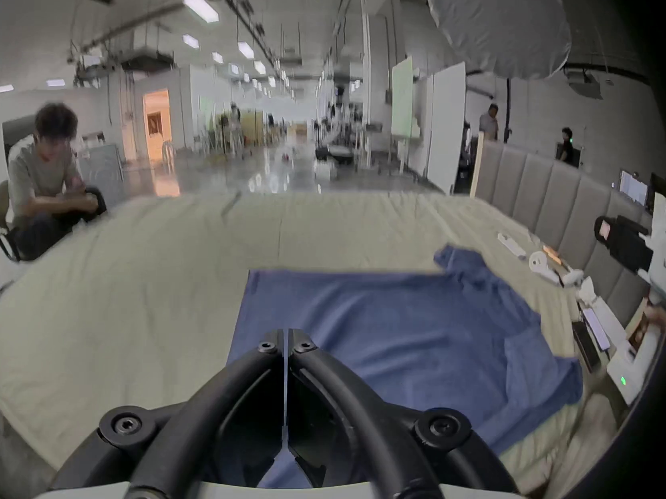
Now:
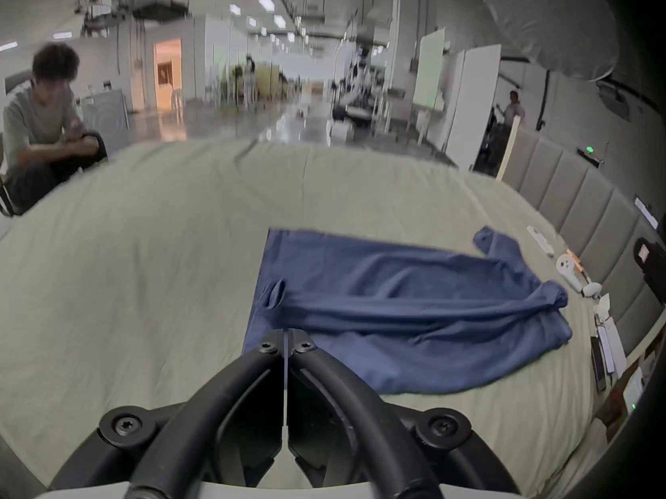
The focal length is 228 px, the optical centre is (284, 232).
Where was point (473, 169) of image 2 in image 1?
[454, 188]
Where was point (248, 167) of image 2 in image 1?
[233, 219]
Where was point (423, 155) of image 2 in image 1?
[404, 184]
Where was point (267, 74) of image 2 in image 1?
[252, 121]
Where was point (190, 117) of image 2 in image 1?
[180, 166]
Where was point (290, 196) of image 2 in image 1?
[268, 242]
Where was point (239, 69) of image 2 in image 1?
[225, 118]
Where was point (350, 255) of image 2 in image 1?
[315, 286]
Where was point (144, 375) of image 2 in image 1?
[155, 381]
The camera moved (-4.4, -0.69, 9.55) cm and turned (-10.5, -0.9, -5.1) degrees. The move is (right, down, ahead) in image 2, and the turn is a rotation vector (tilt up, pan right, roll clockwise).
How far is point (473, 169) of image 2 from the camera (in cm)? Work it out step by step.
Match in image 1: (454, 188)
Lens distortion: too large to triangulate
Estimated depth ≈ 205.0 cm
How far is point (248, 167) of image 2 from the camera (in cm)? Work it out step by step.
Match in image 1: (233, 219)
Lens distortion: small
Corrected for the turn = (233, 219) rotated by (10.5, 0.9, 5.1) degrees = (239, 172)
Shift in x = 239 - 248 = -9 px, too small to triangulate
Estimated depth ≈ 62.4 cm
